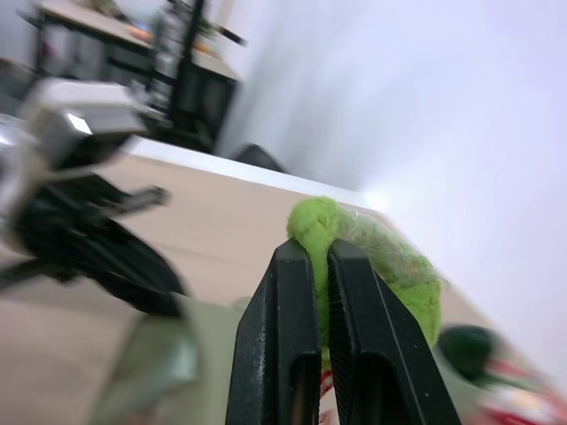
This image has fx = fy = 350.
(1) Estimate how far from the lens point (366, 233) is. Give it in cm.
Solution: 11 centimeters
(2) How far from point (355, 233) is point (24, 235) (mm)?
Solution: 175 millimeters
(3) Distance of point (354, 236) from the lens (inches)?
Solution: 4 inches
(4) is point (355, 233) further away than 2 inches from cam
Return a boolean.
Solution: true
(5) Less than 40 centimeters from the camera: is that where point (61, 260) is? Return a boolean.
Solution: true
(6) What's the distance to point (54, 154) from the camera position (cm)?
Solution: 16 centimeters
